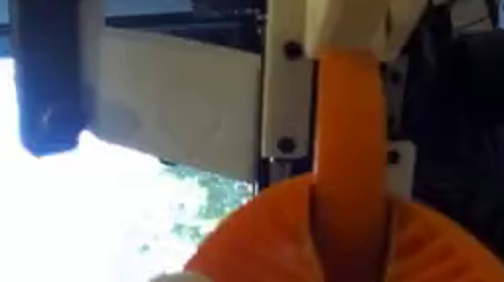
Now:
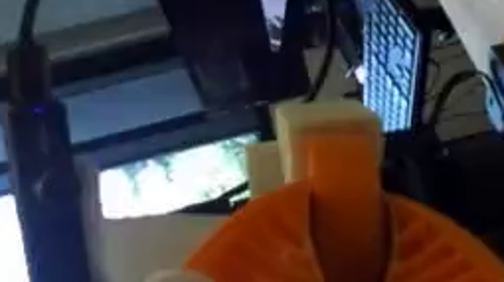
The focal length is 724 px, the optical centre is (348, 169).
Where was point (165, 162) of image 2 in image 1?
hidden
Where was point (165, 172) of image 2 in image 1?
hidden
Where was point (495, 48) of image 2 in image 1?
out of view
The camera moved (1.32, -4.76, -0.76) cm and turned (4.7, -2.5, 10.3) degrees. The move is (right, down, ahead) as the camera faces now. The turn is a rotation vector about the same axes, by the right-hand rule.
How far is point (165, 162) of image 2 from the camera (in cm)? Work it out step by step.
In image 1: hidden, so can't triangulate
Depth by eye ≈ 354.0 cm
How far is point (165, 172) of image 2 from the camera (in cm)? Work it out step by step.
In image 1: hidden, so can't triangulate
Depth by eye ≈ 351.7 cm
